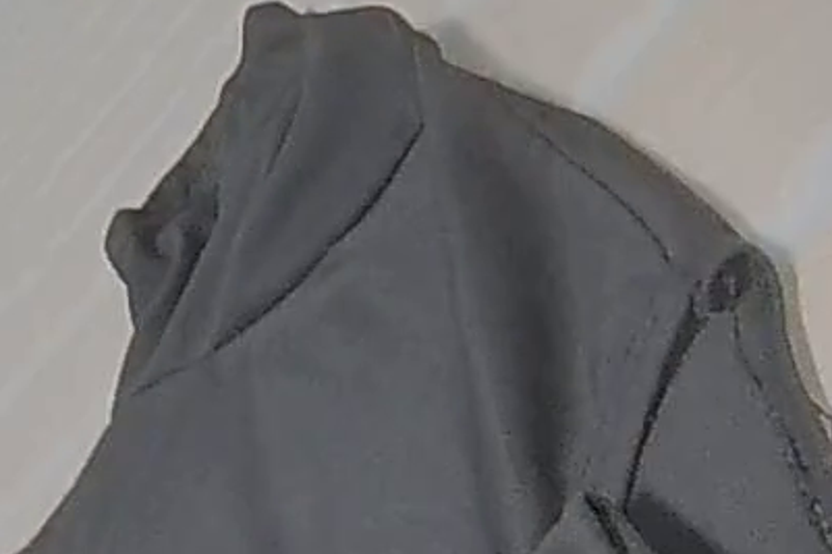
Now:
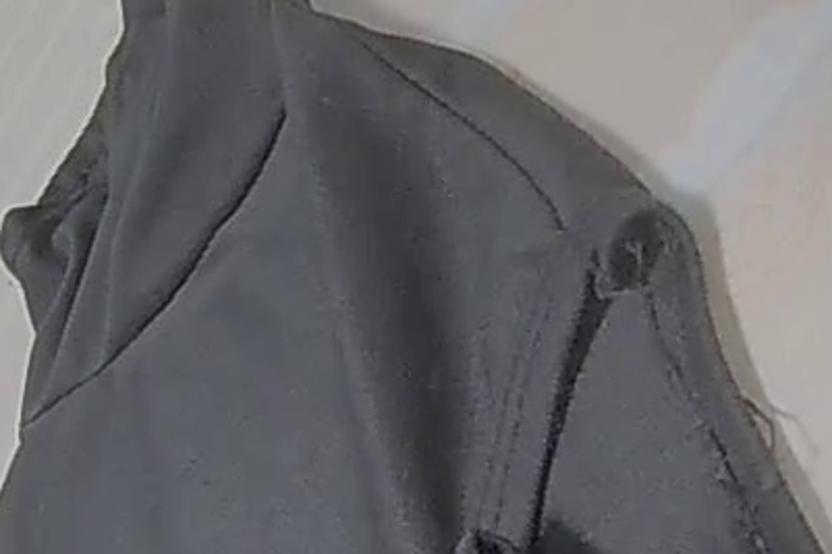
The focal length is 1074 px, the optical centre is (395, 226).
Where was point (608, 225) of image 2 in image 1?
[708, 262]
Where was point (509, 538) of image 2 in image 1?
[610, 500]
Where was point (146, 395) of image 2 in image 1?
[254, 382]
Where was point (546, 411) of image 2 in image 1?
[643, 406]
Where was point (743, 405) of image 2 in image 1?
[809, 407]
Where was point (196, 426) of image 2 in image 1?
[306, 410]
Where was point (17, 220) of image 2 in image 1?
[124, 220]
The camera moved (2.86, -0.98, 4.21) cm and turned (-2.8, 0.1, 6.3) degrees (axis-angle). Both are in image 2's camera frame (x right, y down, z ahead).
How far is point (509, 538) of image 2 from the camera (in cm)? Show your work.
Same point in image 1: (610, 500)
Lens distortion: small
Corrected for the turn = (610, 500) rotated by (2.8, -0.1, -6.3) degrees = (631, 420)
Disparity in x = 631 - 509 = 122 px
Pixels from centre = 631 - 395 = 236 px
Depth = (focal length × move right - pixels from centre × move ahead) / disparity = (1074 × 2.86 - 236 × 4.21) / 122 = (3071.64 - 993.56) / 122 = 2078.08 / 122 = 17.0 cm
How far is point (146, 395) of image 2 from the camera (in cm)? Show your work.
Same point in image 1: (254, 382)
Lens distortion: small
Corrected for the turn = (254, 382) rotated by (2.8, -0.1, -6.3) degrees = (268, 343)
Disparity in x = 268 - 146 = 122 px
Pixels from centre = 268 - 395 = -127 px
Depth = (focal length × move right - pixels from centre × move ahead) / disparity = (1074 × 2.86 - (-127) × 4.21) / 122 = (3071.64 - (-534.67)) / 122 = 3606.31 / 122 = 29.6 cm
